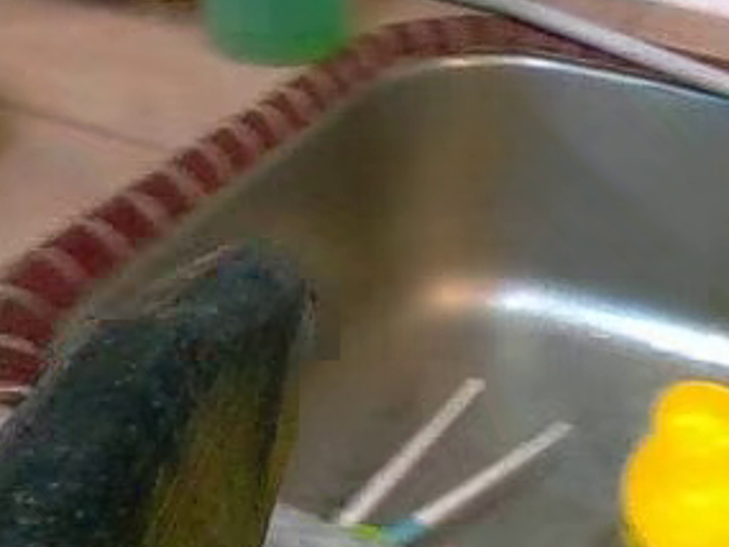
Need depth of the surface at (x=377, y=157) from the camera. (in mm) 467 mm
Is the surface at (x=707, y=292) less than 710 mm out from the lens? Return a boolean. true
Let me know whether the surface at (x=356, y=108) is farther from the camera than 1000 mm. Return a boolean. false
